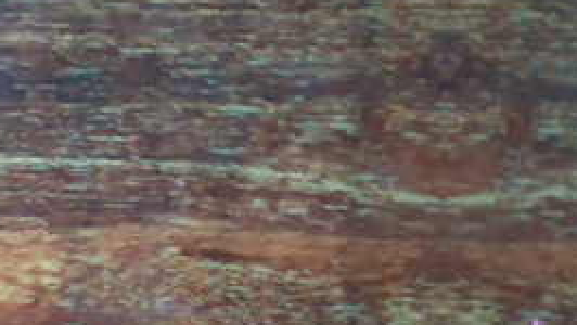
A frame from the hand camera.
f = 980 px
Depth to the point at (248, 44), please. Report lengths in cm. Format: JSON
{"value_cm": 28.0}
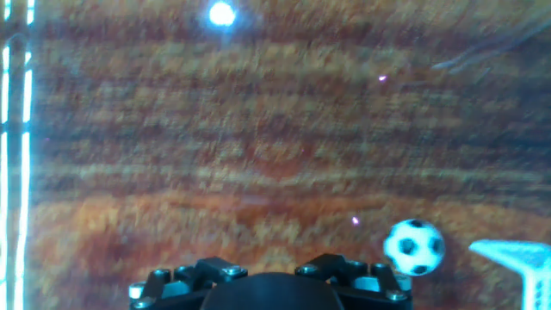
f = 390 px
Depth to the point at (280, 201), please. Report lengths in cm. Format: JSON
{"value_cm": 27.3}
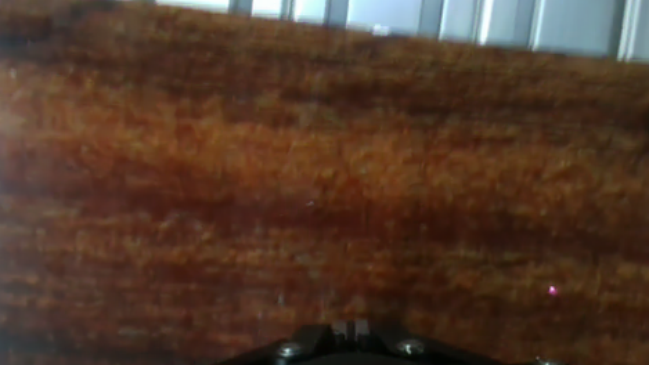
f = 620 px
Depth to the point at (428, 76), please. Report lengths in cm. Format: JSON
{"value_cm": 26.1}
